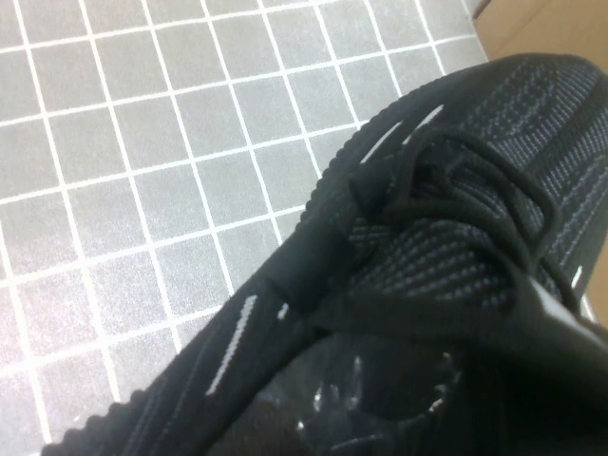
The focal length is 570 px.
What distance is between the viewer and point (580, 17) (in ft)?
1.123

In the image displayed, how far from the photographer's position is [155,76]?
0.381m

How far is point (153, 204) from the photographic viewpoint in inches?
14.08

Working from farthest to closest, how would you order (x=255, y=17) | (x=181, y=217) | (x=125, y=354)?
1. (x=255, y=17)
2. (x=181, y=217)
3. (x=125, y=354)

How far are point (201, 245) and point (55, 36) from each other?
0.548 ft

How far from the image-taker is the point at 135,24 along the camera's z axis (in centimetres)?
38.8

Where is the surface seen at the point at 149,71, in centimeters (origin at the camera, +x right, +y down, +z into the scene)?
(-9.7, -10.8, 38.1)

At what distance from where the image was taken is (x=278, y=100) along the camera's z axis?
395 mm

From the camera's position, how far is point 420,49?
431 millimetres

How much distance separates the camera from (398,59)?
1.392 ft

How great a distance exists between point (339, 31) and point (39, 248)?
254 millimetres

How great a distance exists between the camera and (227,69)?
39.3 centimetres

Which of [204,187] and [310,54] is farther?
[310,54]

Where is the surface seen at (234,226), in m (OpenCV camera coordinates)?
(-0.040, -0.005, 0.365)

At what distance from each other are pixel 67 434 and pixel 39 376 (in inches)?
1.41

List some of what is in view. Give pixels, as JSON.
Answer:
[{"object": "shoe", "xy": [427, 256]}]

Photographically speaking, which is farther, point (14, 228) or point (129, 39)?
point (129, 39)
